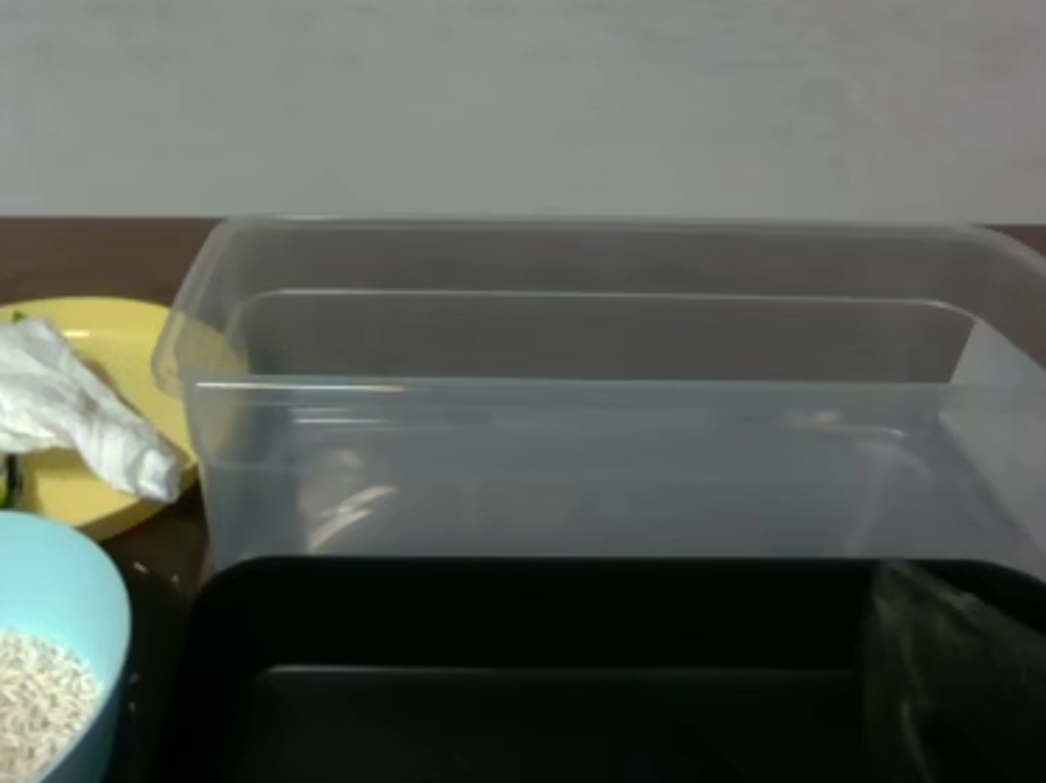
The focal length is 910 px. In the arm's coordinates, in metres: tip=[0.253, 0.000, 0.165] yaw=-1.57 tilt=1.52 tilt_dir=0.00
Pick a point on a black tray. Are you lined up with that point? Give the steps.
Black tray: at (630, 678)
Spot straight below the gripper: below the image
Gap right in the image ≈ 0.069 m
Gap up in the image ≈ 0.137 m
Image right, in the arm's axes = (cos(yaw), sin(yaw)) = (cos(-1.57), sin(-1.57)) = (0.001, -1.000)
Image up, in the arm's axes = (-sin(yaw), cos(yaw)) = (1.000, 0.001)
Move = gap right × image right + gap up × image up = 0.069 × (0.001, -1.000) + 0.137 × (1.000, 0.001) = (0.137, -0.069) m
Goal = tip + move = (0.253, 0.000) + (0.137, -0.069) = (0.390, -0.069) m
Length of the move = √(0.137² + (-0.069)²) = 0.153 m
Lined up (within 0.02 m)? 0.153 ≥ 0.02, so no
